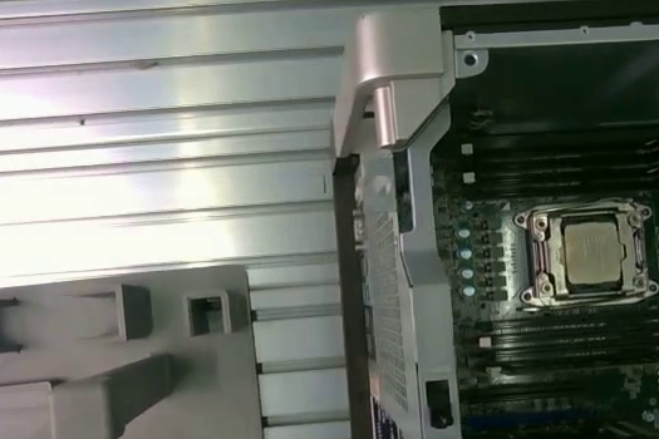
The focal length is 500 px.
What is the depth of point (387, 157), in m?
0.224
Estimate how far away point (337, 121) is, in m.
0.302
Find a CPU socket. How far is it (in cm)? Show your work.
Position in the image: (586, 245)
Edges: (530, 257), (645, 249)
Size in pixels = sqrt((645 - 530)^2 + (257 - 249)^2) = 115 px
Physical size ≈ 8.6 cm
Depth = focal length * physical size / size in pixels = 500 * 8.6 / 115 = 37.4 cm
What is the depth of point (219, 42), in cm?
37.8
